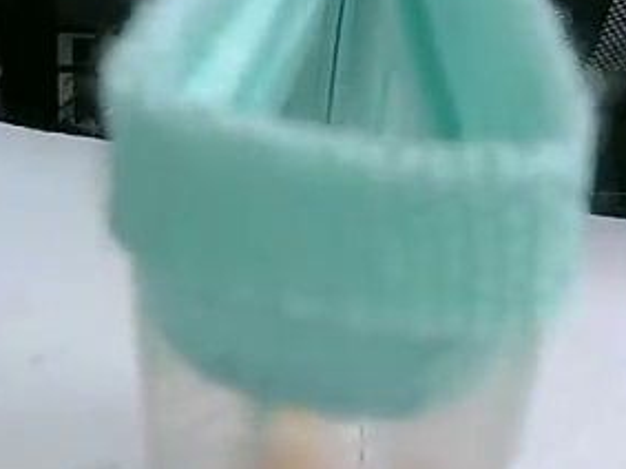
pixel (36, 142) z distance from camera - 0.46 m
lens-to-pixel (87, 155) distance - 0.46 m
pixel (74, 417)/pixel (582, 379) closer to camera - pixel (74, 417)
